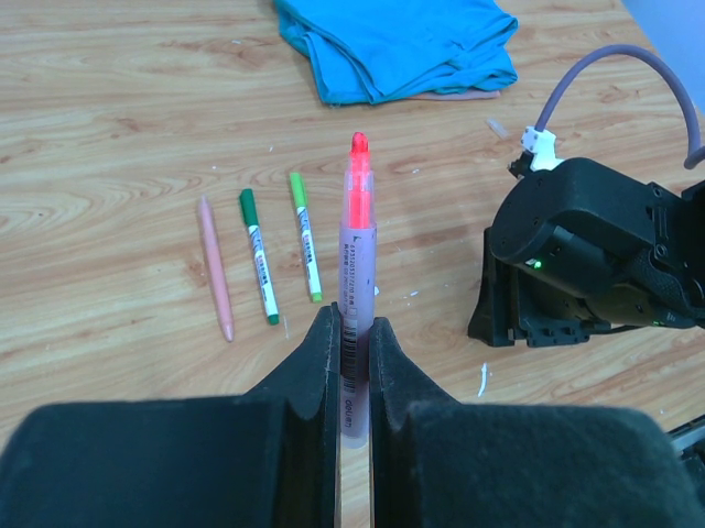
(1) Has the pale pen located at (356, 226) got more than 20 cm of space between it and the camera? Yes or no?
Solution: No.
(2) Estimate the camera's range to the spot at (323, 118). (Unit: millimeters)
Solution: About 501 mm.
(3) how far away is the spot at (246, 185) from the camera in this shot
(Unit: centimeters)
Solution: About 44.4 cm.
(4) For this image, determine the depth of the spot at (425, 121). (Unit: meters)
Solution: About 0.534 m.
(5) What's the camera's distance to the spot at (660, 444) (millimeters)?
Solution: About 34 mm.
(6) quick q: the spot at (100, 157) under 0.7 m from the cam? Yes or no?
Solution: Yes.
